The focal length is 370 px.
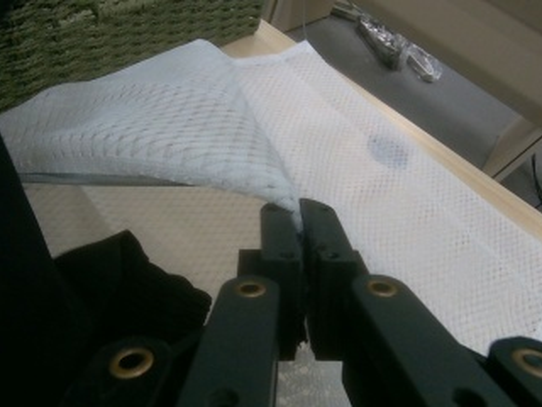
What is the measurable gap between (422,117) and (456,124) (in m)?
0.21

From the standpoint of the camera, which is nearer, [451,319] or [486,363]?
[486,363]

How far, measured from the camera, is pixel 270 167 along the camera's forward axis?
124mm

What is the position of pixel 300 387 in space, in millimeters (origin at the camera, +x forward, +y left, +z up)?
(224, -18, -112)

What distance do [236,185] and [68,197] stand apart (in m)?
0.19

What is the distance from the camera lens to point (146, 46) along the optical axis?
1.083ft

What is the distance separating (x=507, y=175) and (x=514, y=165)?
0.16 metres

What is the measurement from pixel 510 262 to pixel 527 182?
1.58 m

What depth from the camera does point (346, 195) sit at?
1.115 ft

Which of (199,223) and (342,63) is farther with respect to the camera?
(342,63)

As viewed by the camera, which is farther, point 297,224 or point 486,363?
point 297,224

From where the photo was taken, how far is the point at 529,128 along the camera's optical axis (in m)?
1.50

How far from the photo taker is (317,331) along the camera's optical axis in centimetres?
8.0

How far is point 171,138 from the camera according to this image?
137 millimetres

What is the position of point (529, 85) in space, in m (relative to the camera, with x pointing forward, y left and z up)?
(1.236, -0.855, 0.390)

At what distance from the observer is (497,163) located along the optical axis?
1558 millimetres

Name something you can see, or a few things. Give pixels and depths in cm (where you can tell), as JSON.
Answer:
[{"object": "woven basket", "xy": [114, 33], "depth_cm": 29.5}, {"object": "mesh bag", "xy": [427, 221]}]

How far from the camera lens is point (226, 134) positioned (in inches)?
5.57
